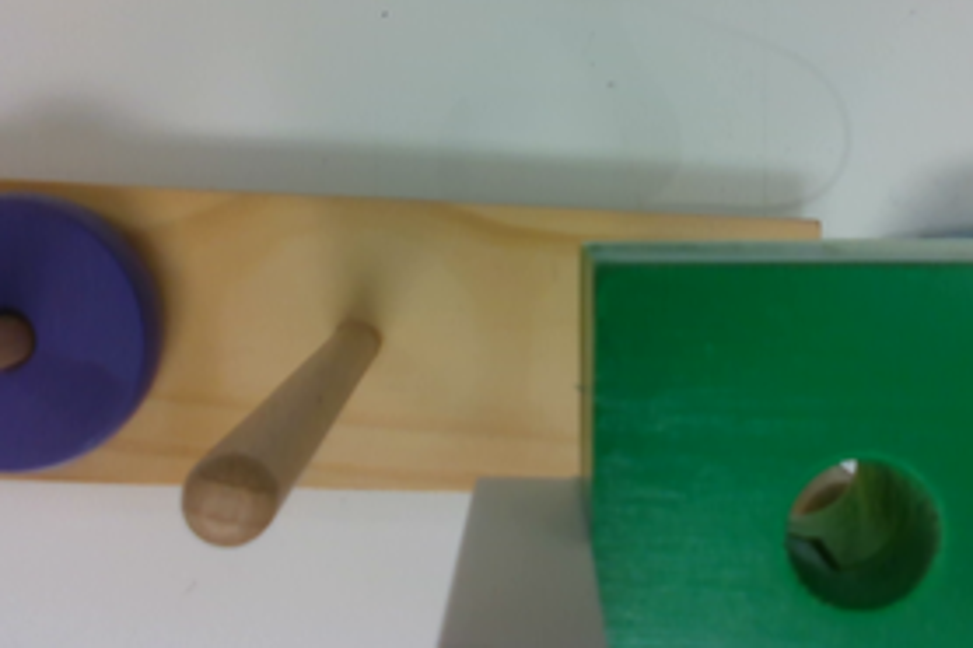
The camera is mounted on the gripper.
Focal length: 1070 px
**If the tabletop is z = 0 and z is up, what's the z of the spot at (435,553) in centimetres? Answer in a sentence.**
It's 0.0 centimeters up.

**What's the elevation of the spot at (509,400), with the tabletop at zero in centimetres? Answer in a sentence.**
It's 1.9 centimeters up.

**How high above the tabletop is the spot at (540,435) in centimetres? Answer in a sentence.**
It's 1.9 centimeters up.

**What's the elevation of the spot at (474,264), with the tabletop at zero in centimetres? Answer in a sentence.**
It's 2.0 centimeters up.

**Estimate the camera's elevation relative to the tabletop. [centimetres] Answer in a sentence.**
The camera is at 34.1 centimeters.

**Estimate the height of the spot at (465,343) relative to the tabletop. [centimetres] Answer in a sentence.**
It's 1.9 centimeters up.

